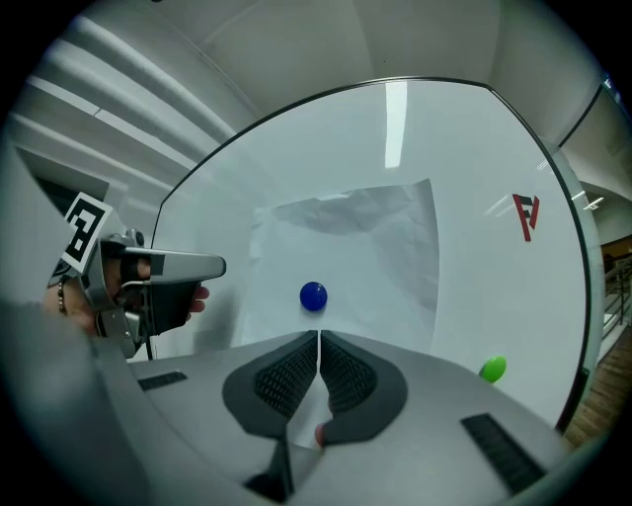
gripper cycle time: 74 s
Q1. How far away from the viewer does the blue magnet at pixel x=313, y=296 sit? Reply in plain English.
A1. Its depth is about 14.0 cm.

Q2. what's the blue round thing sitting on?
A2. a wrinkled white sheet

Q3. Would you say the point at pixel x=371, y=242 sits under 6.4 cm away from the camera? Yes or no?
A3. no

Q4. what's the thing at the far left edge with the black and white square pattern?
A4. a fiducial marker tag

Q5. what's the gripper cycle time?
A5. The gripper cycle time is 74 s.

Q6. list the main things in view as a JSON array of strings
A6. ["blue round object", "green round object", "white sheet", "white table", "gripper fingers", "marker tag", "hand", "red and black logo"]

